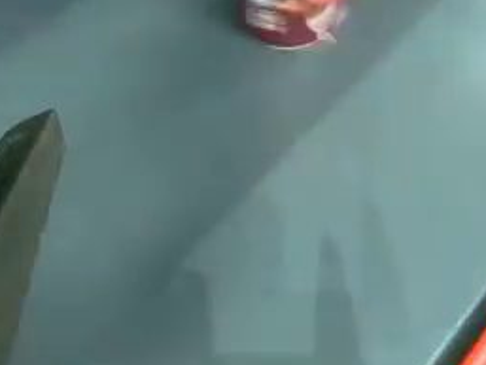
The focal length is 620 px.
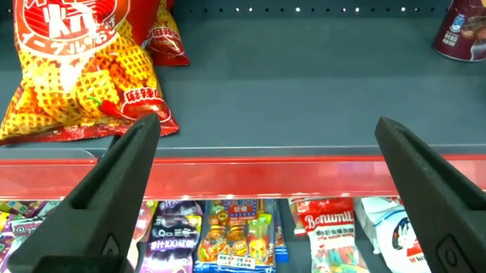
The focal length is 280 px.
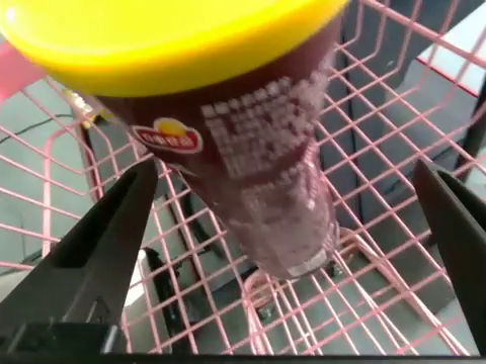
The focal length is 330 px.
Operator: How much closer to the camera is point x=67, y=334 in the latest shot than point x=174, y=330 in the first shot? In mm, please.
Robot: 201 millimetres
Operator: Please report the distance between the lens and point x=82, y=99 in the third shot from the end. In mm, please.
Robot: approx. 323 millimetres
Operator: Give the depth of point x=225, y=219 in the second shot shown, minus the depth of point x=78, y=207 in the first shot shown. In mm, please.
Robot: 234 millimetres
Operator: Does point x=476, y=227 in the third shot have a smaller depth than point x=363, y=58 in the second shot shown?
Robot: yep
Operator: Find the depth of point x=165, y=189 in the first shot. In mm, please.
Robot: approx. 298 millimetres
